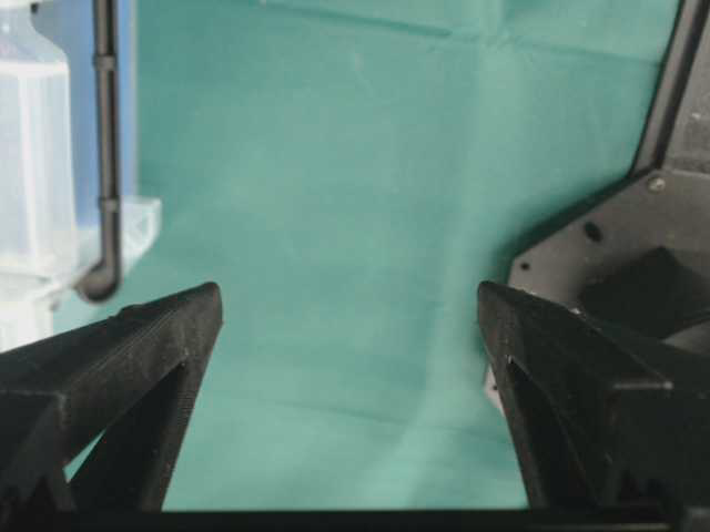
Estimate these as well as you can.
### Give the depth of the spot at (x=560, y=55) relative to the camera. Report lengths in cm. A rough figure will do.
Around 37 cm.

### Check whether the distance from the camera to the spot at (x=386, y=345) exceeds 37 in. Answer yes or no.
No

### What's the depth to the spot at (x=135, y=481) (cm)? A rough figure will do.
Roughly 12 cm.

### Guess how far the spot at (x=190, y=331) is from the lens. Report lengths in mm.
The spot at (x=190, y=331) sits about 142 mm away.

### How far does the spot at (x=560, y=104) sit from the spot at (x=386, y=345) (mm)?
That's roughly 172 mm.

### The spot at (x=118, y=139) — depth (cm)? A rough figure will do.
Estimated at 31 cm.

